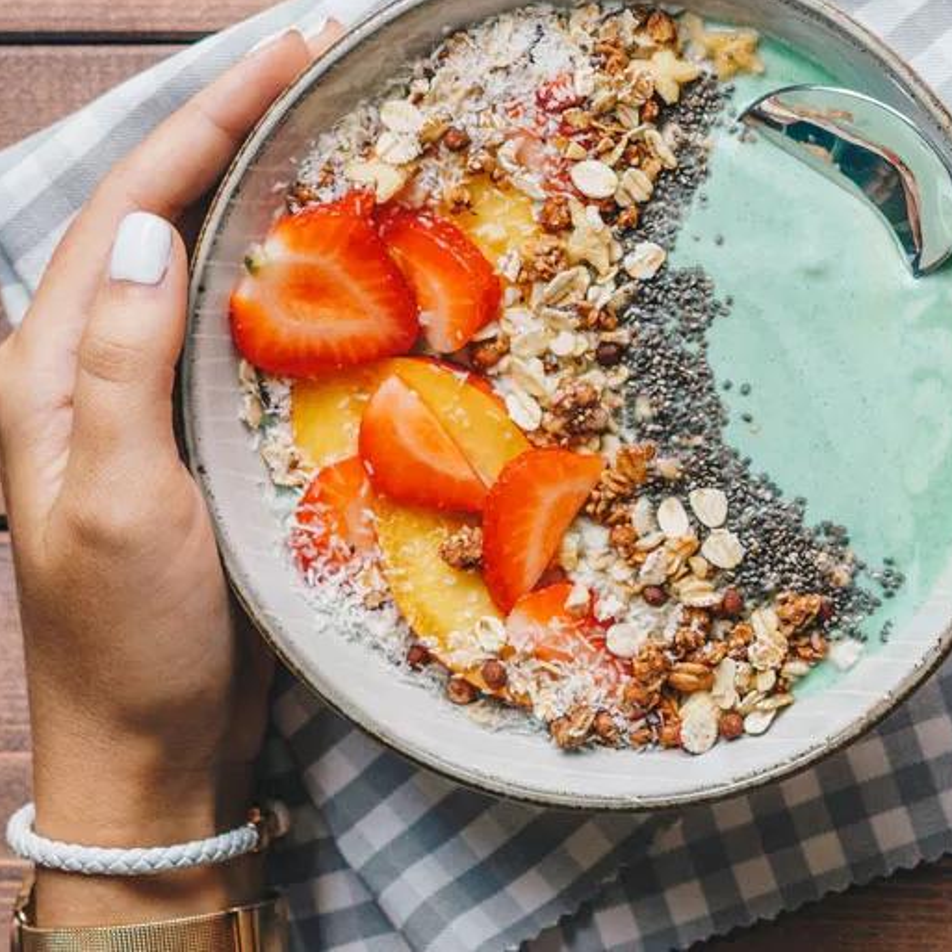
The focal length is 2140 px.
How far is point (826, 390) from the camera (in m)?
0.420
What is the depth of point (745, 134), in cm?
42.4
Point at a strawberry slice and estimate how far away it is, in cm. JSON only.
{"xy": [321, 294], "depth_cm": 41.6}
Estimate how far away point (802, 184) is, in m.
0.421
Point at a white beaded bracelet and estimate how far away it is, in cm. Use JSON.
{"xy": [145, 858], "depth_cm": 43.9}
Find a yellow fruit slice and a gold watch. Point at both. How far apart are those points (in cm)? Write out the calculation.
Yellow fruit slice: at (429, 574), depth ~ 42.3 cm
Gold watch: at (160, 932), depth ~ 44.2 cm
Gap in the image plane ~ 9.4 cm
Depth gap = 44.2 - 42.3 = 1.9 cm
Straight-line distance = sqrt(gap in the image plane**2 + depth gap**2) = sqrt(9.4**2 + 1.9**2) = 9.6 cm
